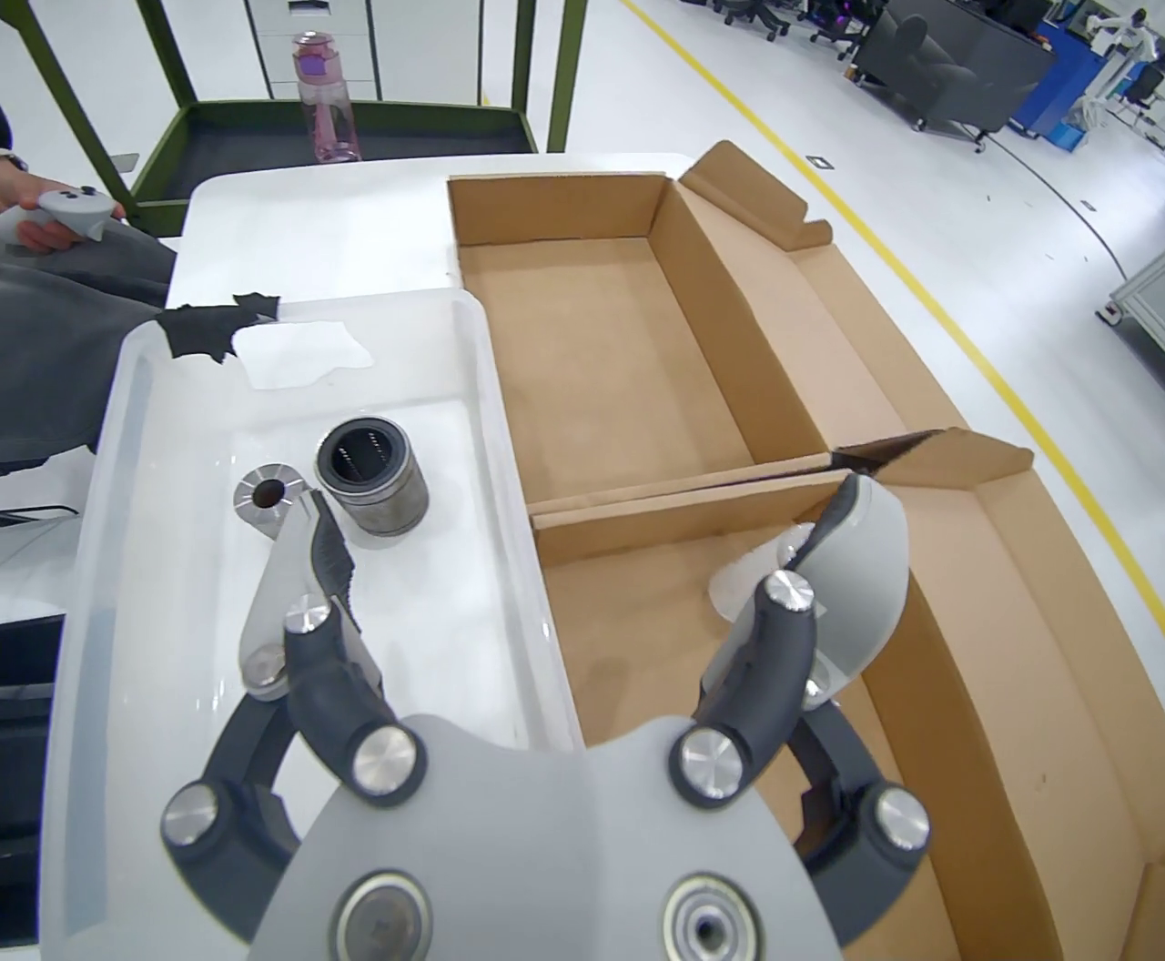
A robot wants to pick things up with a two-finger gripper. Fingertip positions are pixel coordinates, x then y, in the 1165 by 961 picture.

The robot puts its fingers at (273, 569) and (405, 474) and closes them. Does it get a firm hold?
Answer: No

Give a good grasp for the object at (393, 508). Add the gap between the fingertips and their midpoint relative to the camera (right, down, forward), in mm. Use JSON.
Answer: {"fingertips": [[316, 506], [430, 449]], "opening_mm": 73, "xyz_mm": [-119, 8, 267]}

